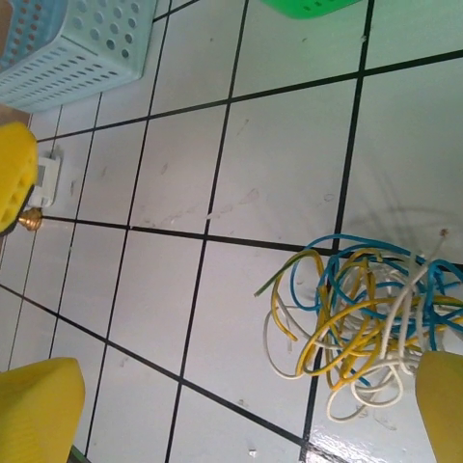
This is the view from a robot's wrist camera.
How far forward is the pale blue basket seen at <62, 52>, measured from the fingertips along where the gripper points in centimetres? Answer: 28.5
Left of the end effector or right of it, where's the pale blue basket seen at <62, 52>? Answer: left
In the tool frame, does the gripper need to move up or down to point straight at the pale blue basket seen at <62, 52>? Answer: up
